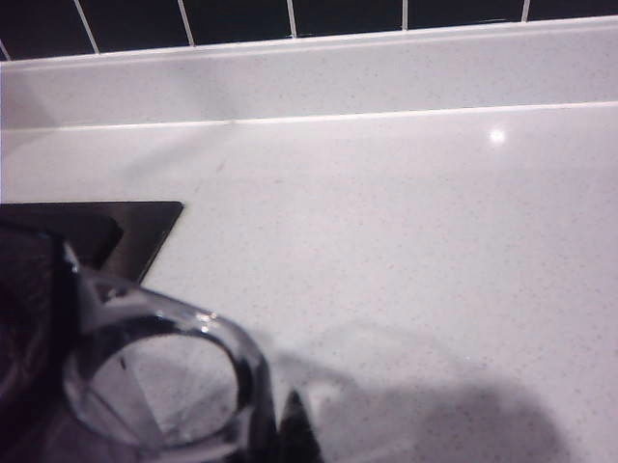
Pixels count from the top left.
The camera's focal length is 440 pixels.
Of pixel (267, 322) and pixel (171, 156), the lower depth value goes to pixel (267, 322).
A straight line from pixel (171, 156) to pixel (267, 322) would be eighteen centimetres long.
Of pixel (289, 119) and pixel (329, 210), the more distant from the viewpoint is pixel (289, 119).
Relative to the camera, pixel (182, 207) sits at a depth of twenty-seven centimetres.
